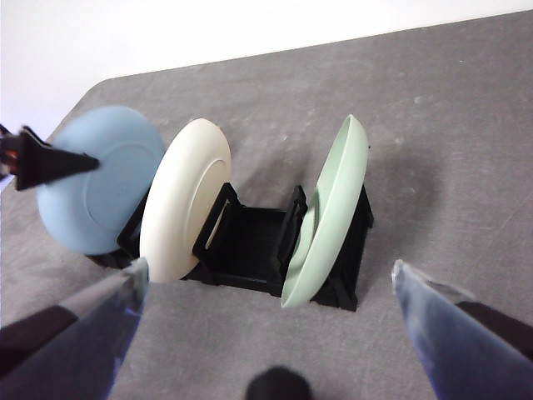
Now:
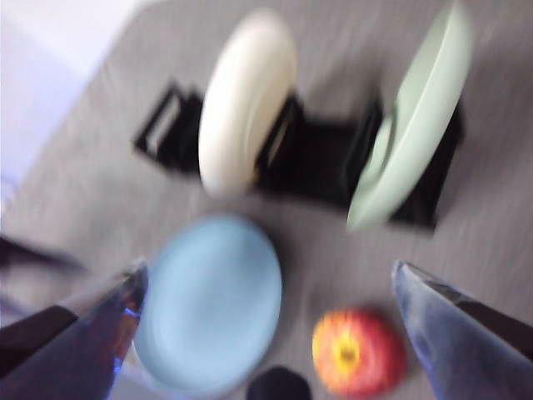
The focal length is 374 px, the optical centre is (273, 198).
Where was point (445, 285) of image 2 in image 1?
on the gripper
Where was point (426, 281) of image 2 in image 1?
on the gripper
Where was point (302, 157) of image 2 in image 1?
[237, 242]
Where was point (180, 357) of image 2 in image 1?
out of view
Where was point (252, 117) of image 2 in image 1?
[191, 207]
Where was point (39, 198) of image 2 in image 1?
out of view
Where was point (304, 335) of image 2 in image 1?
out of view
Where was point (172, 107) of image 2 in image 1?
hidden
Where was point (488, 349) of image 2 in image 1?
on the gripper
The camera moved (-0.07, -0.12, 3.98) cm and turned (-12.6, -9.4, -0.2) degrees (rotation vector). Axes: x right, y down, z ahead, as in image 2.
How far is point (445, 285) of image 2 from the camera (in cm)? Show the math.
In image 1: it moves with the camera, so can't triangulate
Estimated depth: about 11.4 cm
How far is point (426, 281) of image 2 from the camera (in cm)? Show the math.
In image 1: it moves with the camera, so can't triangulate
Estimated depth: about 11.5 cm
